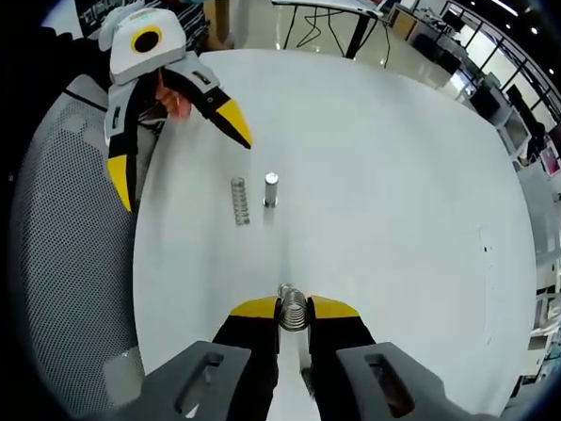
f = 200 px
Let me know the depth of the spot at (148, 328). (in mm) 163
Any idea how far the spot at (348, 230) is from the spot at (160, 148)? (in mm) 281
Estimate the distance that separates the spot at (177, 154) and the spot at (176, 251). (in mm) 132
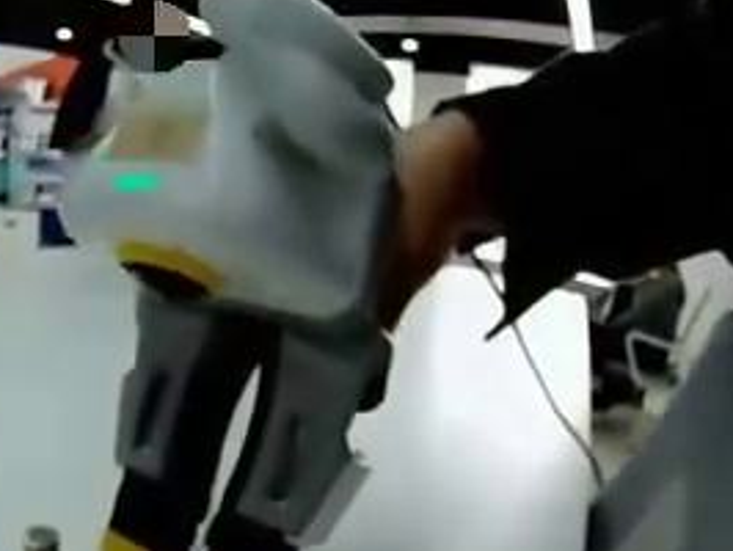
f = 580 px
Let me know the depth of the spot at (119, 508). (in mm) 165
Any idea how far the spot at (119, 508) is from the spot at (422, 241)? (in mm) 135
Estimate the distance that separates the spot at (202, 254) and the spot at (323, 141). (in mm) 36
